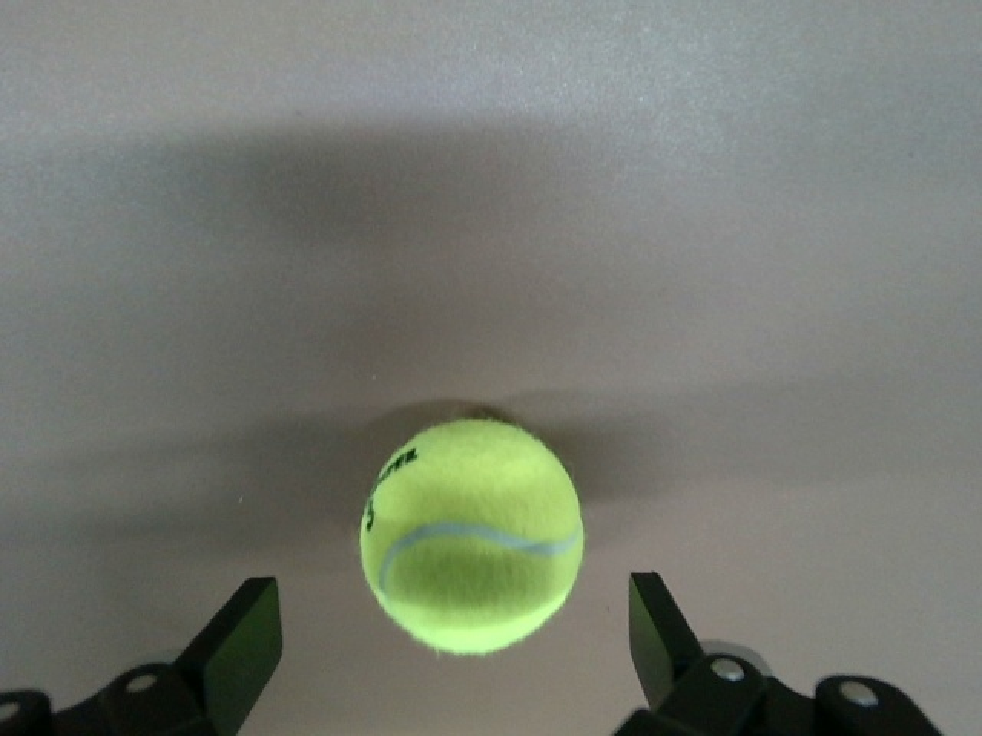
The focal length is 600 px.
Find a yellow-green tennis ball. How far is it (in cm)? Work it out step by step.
Location: (471, 525)
Edges: (391, 616), (552, 454)
Apparent size = sqrt((552 - 391)^2 + (616 - 454)^2) = 228 px
Physical size: about 6.5 cm
Depth = focal length * physical size / apparent size = 600 * 6.5 / 228 = 17.1 cm
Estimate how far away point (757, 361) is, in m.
0.196
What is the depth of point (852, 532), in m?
0.222
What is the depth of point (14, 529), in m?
0.219
